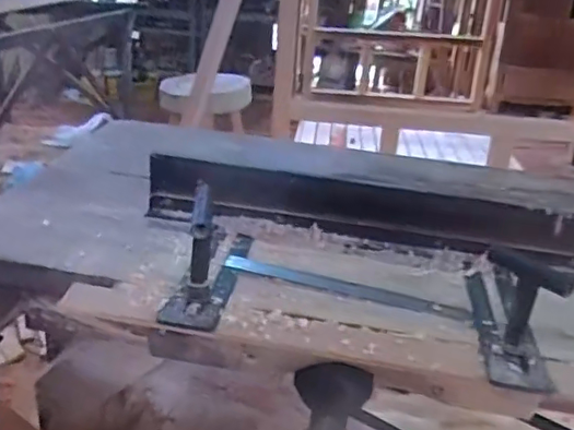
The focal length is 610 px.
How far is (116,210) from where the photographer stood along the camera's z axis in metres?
0.844

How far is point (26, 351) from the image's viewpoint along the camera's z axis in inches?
65.35

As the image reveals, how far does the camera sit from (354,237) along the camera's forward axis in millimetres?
835

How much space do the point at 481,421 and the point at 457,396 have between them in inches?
39.90

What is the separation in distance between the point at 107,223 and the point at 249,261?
0.210m

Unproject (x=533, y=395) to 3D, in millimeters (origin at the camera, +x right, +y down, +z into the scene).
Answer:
(245, 181, 616)

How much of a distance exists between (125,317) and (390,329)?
0.939ft

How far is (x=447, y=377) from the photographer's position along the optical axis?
1.971 feet

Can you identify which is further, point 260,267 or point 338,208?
point 338,208

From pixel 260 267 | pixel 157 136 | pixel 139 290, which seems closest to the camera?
pixel 139 290

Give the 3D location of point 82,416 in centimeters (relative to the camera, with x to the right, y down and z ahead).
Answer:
(-34.2, 33.7, 100.6)

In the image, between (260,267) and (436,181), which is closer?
(260,267)

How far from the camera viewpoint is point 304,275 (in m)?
0.744

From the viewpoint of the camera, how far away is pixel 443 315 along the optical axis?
698 millimetres

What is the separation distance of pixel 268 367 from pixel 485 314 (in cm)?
25.9

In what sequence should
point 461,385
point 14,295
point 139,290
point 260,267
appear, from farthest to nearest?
point 14,295, point 260,267, point 139,290, point 461,385

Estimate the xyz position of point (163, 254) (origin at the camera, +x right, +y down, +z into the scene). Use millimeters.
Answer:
(-154, 50, 754)

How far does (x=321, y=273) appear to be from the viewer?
75.4cm

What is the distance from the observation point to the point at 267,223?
0.833m

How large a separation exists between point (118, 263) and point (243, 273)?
0.497ft

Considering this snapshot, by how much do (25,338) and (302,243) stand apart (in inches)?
45.19

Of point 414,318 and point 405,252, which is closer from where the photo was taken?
point 414,318

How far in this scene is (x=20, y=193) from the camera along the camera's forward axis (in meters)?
0.843
